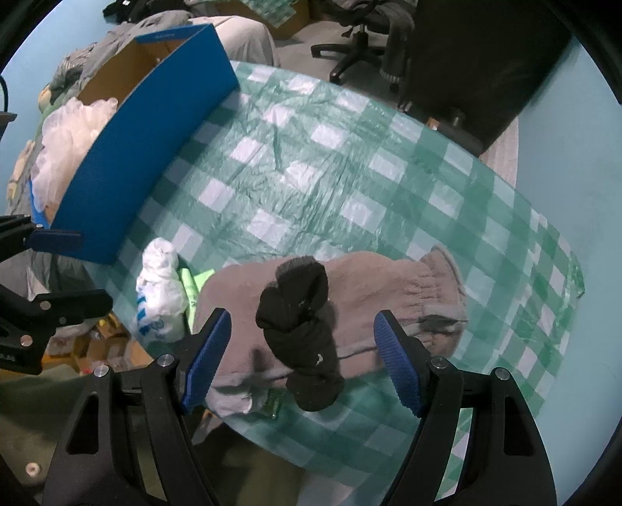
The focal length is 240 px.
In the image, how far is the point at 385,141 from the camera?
22.7cm

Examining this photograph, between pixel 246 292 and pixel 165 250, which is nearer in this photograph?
pixel 246 292

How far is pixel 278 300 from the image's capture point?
126 mm

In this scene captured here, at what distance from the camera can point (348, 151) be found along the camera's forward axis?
0.753 ft

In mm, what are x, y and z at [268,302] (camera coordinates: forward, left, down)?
(129, 18, 27)

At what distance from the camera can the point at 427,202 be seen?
0.210m

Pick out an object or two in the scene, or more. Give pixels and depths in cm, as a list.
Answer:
- desk [311, 175]: 22.9 cm

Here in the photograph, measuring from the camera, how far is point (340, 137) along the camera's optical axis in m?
0.233

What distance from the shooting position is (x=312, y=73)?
3.666 feet

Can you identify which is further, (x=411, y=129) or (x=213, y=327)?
(x=411, y=129)

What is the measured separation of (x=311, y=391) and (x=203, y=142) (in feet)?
0.928

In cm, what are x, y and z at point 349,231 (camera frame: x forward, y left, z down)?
(21.5, -4.4, -2.0)

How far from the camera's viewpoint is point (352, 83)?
1066mm

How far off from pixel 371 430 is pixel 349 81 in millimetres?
1456

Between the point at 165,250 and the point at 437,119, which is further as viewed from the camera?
the point at 437,119

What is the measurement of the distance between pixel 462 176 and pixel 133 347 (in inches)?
52.81

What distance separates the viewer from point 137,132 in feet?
0.608

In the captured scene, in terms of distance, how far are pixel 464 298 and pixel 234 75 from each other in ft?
1.172
